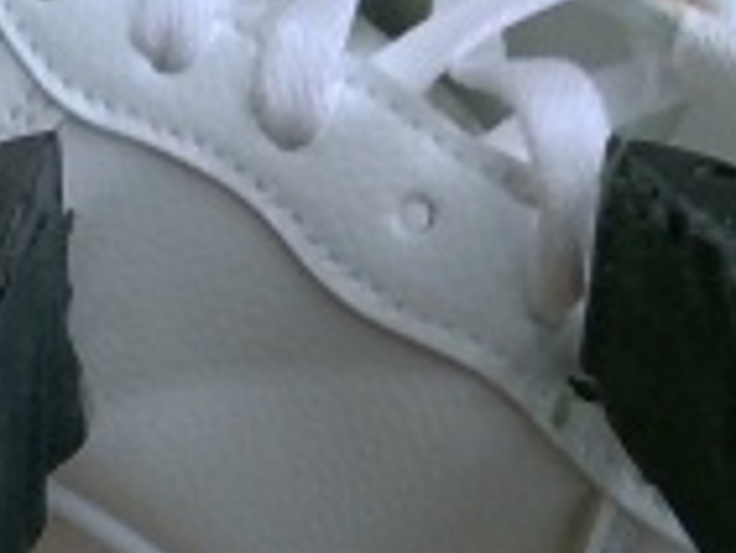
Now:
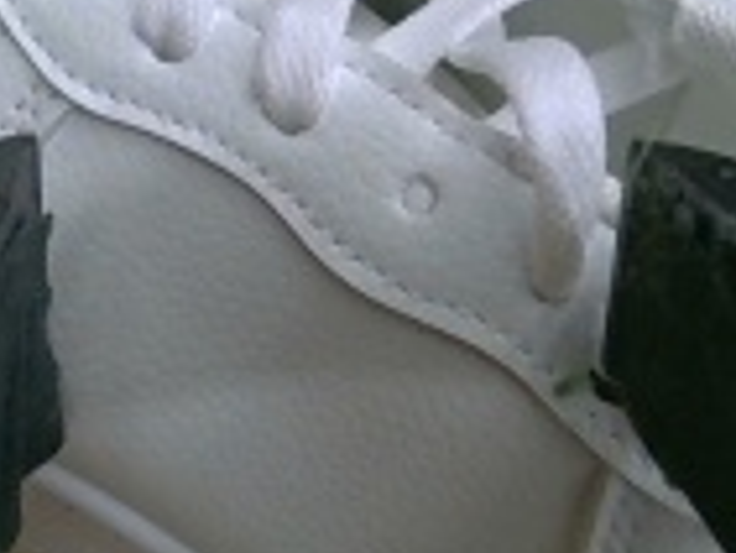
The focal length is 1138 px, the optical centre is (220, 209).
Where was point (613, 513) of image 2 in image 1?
[604, 538]
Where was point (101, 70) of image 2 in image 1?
[98, 80]
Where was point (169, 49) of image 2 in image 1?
[167, 60]
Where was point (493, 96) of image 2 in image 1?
[491, 112]
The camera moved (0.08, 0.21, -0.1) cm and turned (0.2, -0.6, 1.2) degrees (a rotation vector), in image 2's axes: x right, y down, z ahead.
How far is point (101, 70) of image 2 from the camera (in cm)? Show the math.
Same point in image 1: (98, 80)
Lens distortion: small
Without the rotation = (98, 80) rotated by (-0.2, 0.6, -1.2) degrees = (107, 87)
Disparity in y = 87 − 70 = 17 px
Pixels from centre = 87 − 209 = -122 px
Depth = (focal length × move down − pixels from centre × move ahead) / disparity = (1138 × 0.21 − (-122) × (-0.1)) / 17 = (238.98 − 12.2) / 17 = 226.78 / 17 = 13.3 cm
